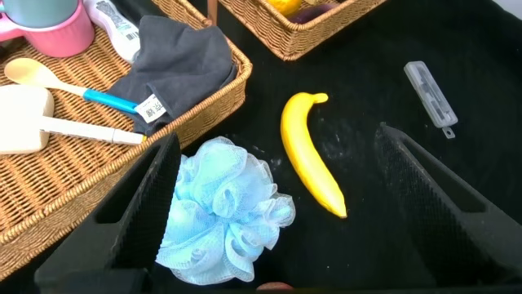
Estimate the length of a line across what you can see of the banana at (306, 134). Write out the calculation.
Real span ≈ 15.3 cm
Endpoints: (300, 93), (318, 201)
Span in pixels = sqrt((318 - 300)^2 + (201 - 93)^2) = 109 px
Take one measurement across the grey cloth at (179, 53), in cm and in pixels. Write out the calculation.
Real span ≈ 15.9 cm
Endpoints: (117, 96), (217, 28)
Span in pixels = sqrt((217 - 117)^2 + (96 - 28)^2) = 121 px
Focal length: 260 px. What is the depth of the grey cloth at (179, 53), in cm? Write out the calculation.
Distance = focal length * real span / span in pixels = 260 * 15.9 / 121 = 34.2 cm
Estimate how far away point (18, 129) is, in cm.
29.1
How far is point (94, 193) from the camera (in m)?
0.266
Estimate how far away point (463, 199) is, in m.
0.080
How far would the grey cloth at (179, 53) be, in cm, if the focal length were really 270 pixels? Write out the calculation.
Distance = focal length * real span / span in pixels = 270 * 15.9 / 121 = 35.5 cm
